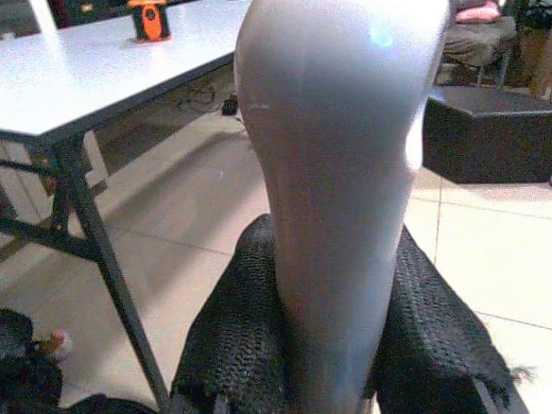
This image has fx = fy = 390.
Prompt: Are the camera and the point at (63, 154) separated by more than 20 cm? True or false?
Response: True.

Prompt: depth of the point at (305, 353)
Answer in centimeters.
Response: Maybe 6.3 cm.

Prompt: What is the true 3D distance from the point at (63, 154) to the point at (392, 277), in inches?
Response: Estimated: 19.4 in.

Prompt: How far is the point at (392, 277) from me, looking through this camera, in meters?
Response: I'd say 0.062 m.

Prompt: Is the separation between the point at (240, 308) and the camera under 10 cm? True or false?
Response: True.

